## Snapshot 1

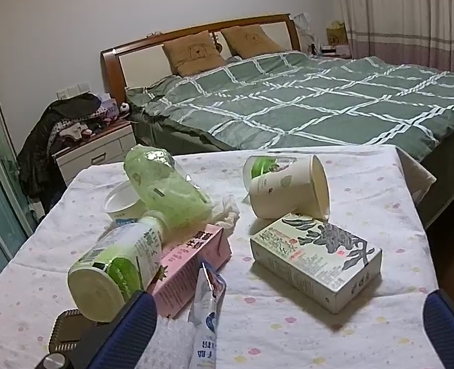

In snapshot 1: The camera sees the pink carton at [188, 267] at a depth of 0.31 metres.
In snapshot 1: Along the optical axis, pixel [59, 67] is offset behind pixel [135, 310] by 1.99 metres.
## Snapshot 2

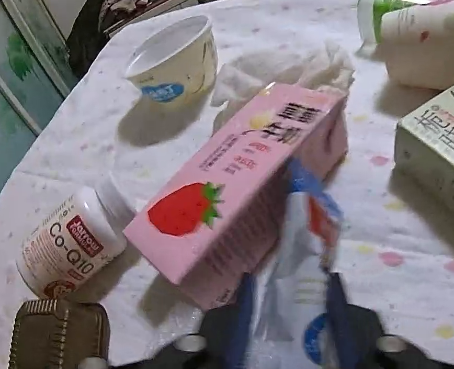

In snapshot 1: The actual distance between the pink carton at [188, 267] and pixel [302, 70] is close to 2.22 metres.
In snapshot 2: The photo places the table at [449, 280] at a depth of 0.11 metres.
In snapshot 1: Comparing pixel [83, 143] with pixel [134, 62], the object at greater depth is pixel [134, 62].
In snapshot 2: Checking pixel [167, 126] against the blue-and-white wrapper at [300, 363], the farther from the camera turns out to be pixel [167, 126].
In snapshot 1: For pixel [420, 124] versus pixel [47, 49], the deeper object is pixel [47, 49].
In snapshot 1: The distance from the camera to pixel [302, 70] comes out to 2.24 metres.
